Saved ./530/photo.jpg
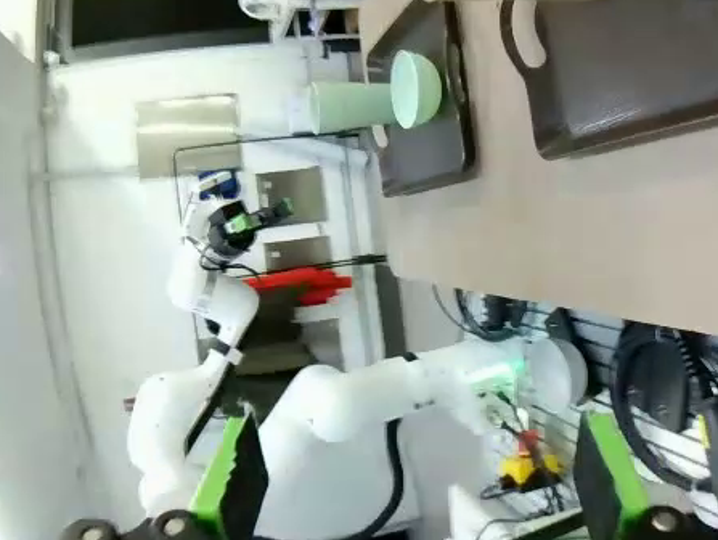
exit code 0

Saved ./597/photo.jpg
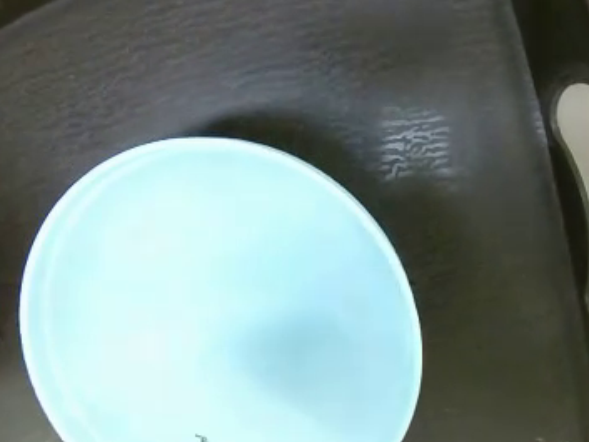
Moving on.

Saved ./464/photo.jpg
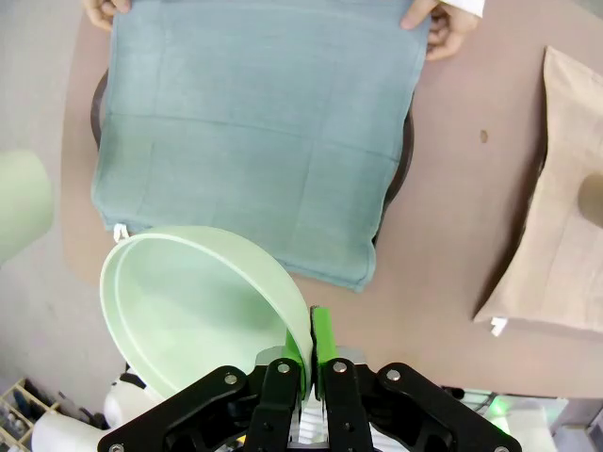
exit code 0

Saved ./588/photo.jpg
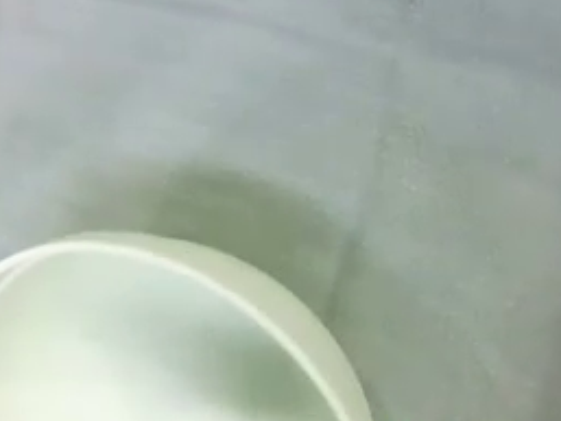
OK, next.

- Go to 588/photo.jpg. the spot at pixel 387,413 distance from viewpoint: 0.2 m
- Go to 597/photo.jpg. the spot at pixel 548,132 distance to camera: 0.2 m
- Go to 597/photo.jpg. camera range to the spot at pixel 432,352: 0.2 m
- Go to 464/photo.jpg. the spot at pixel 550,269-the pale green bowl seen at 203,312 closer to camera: the pale green bowl seen at 203,312
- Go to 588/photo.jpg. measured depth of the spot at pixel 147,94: 0.2 m
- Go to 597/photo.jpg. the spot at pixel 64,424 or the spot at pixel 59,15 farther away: the spot at pixel 59,15
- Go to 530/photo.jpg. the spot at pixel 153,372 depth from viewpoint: 4.3 m
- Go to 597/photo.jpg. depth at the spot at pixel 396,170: 0.2 m
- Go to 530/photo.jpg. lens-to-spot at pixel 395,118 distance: 0.9 m
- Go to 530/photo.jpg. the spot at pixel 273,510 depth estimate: 4.6 m
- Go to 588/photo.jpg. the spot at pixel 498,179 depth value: 0.2 m
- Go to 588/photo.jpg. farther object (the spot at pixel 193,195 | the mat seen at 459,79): the spot at pixel 193,195
